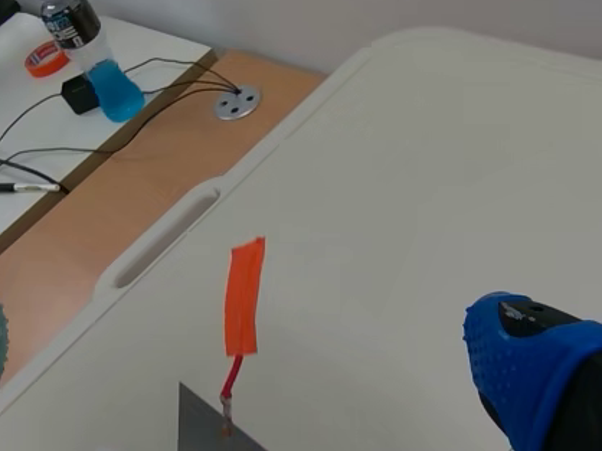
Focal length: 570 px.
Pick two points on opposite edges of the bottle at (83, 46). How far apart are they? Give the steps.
Real size ≈ 6.3 cm
Opposite edges: (69, 56), (104, 33)
Size in the image = sqrt((104 - 69)^2 + (56 - 33)^2) = 42 px
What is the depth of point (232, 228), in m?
0.395
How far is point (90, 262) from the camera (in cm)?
75.8
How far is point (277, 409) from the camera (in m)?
0.311
